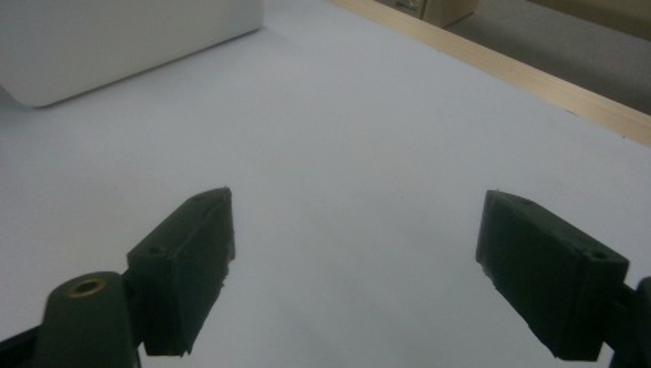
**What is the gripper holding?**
Nothing

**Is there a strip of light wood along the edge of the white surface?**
Yes, a light wooden strip runs along its edge.

**Pick the farther one: the point at (344,187) or the point at (498,305).**
The point at (344,187).

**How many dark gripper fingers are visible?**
Two fingers

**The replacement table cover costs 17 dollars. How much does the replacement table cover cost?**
The replacement table cover costs 17 dollars.

